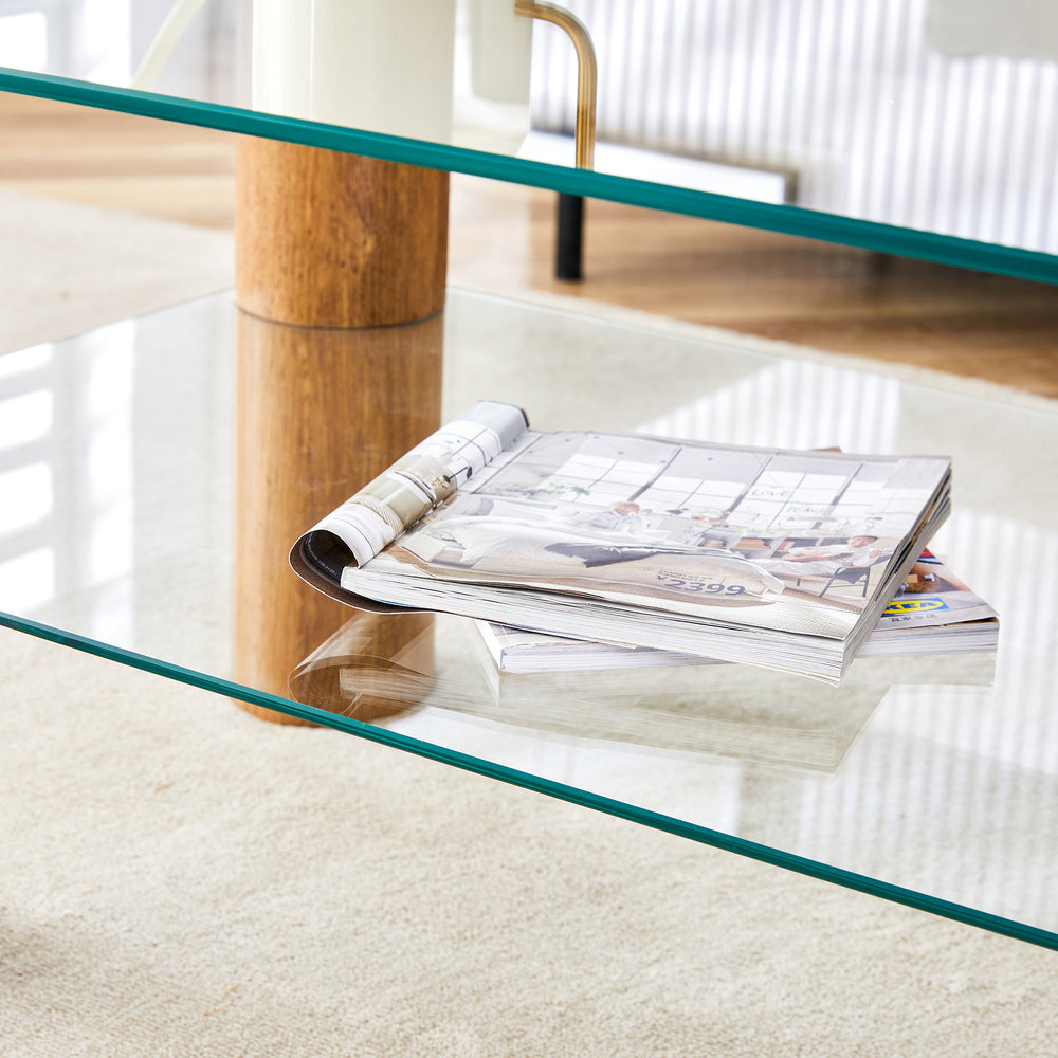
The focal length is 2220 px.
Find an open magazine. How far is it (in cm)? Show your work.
Location: (634, 539)
Opposite edges: (306, 533), (919, 549)
Span in pixels = √((919 − 306)² + (549 − 533)²) = 613 px
Physical span ≈ 25.0 cm
Distance from the camera = focal length × physical span / span in pixels = 2220 × 25.0 / 613 = 90.5 cm
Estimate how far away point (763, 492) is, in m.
0.960
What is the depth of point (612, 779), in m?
0.802
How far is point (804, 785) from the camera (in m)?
0.812
